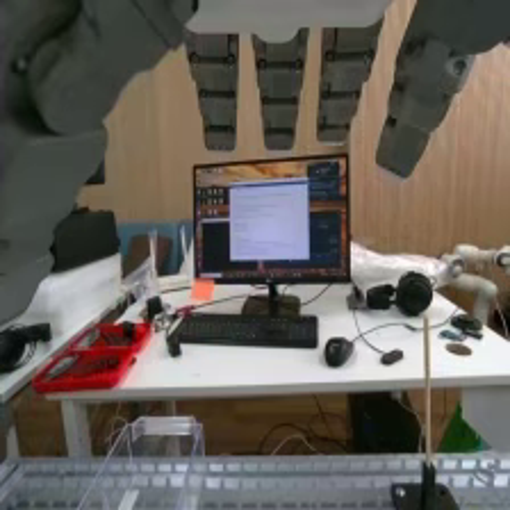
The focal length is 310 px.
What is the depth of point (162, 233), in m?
2.488
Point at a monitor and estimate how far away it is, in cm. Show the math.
Location: (274, 221)
Edges: (194, 225), (347, 218)
Size in the image = sqrt((347 - 194)^2 + (225 - 218)^2) = 153 px
Real size: about 51.9 cm
Depth = focal length * real size / size in the image = 310 * 51.9 / 153 = 105.2 cm
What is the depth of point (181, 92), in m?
2.604
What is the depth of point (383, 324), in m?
0.954
